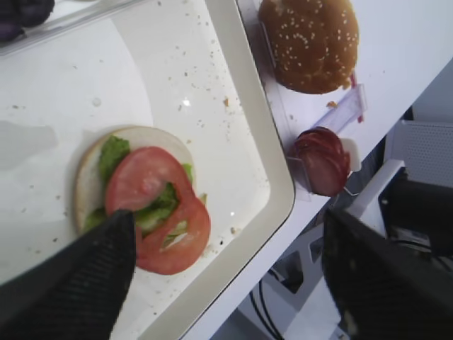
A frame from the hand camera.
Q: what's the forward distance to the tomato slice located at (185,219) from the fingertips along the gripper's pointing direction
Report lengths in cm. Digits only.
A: 10.5
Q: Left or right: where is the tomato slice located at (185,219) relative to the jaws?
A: left
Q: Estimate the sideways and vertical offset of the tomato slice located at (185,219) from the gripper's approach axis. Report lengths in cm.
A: left 2.9 and down 6.0
